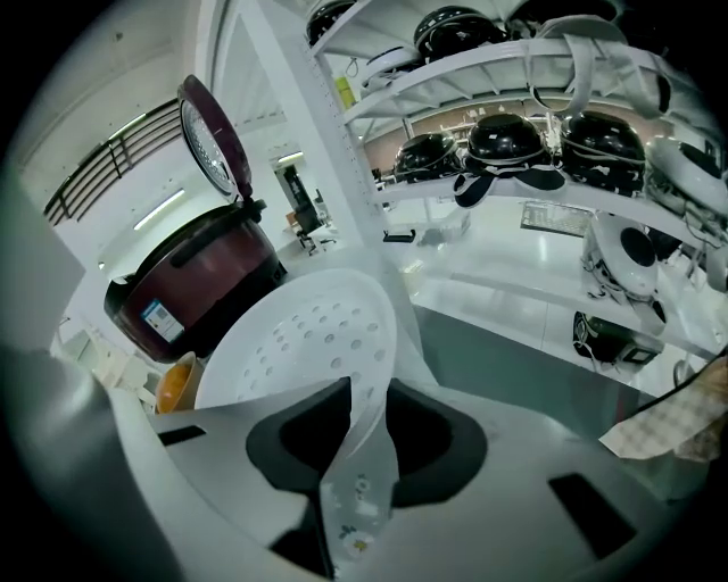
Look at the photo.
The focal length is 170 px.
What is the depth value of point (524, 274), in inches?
24.2 inches
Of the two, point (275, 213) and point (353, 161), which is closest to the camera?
Point (353, 161)
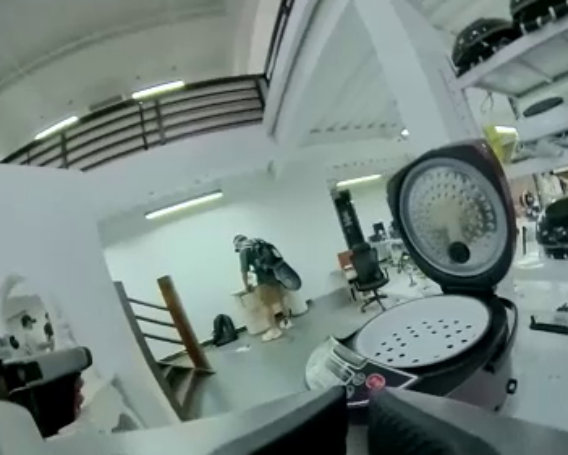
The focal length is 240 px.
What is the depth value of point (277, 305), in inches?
147.1 inches
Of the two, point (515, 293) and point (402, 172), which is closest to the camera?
Point (402, 172)
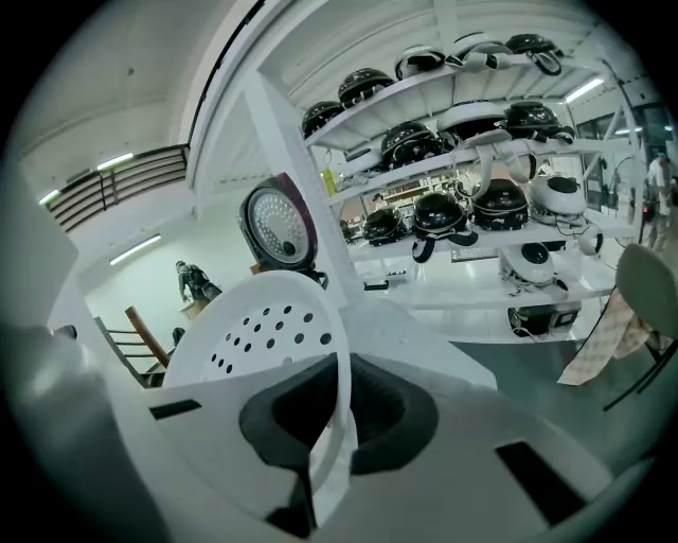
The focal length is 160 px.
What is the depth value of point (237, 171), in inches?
96.3 inches
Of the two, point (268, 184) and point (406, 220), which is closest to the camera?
Point (268, 184)
